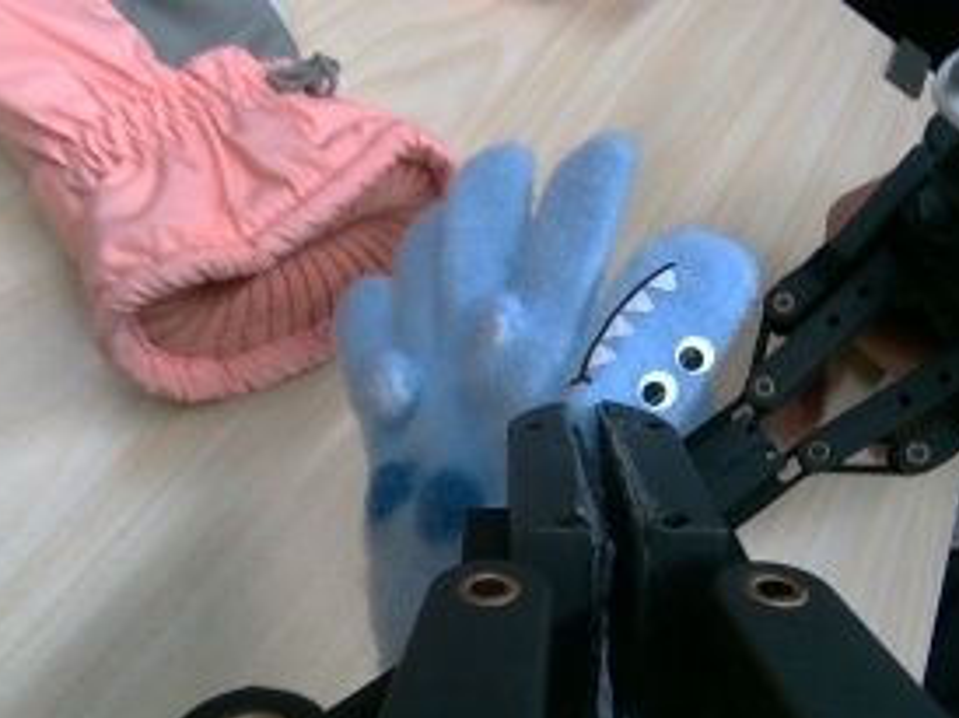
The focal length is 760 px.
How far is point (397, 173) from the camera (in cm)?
18.4
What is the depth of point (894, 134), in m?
0.368
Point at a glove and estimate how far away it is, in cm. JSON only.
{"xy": [232, 187], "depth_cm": 16.2}
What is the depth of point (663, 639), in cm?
7.8
